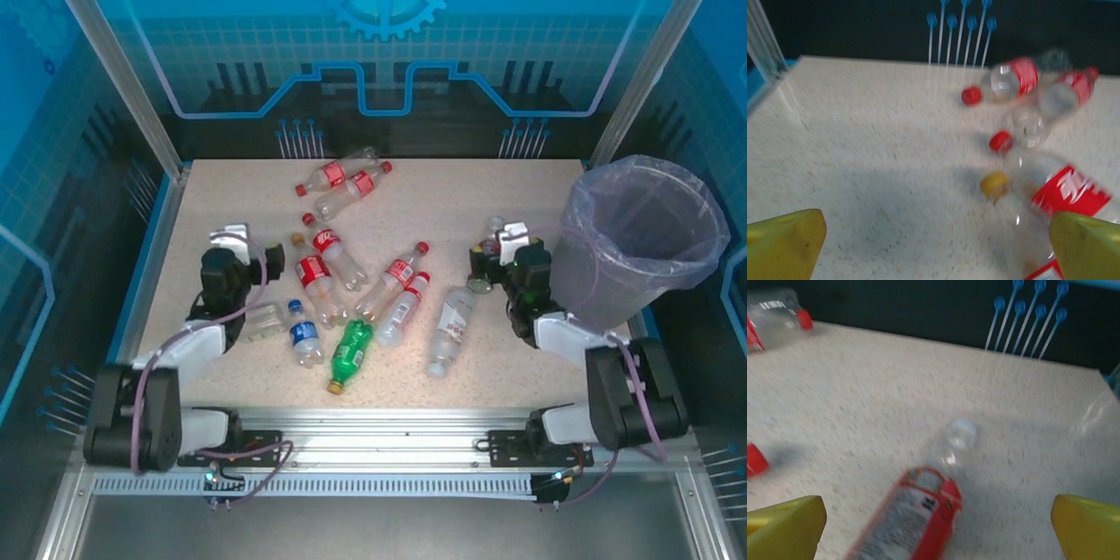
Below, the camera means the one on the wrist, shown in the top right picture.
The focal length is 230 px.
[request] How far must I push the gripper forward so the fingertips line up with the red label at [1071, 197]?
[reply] 9.6 centimeters
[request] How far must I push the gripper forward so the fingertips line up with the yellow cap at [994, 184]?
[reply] 11.6 centimeters
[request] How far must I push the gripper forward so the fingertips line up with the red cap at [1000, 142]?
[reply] 17.8 centimeters
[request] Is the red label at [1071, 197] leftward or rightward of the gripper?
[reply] Right
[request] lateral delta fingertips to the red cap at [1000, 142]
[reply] Right by 7.7 centimeters
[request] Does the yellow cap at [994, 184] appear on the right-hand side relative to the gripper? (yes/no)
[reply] Yes
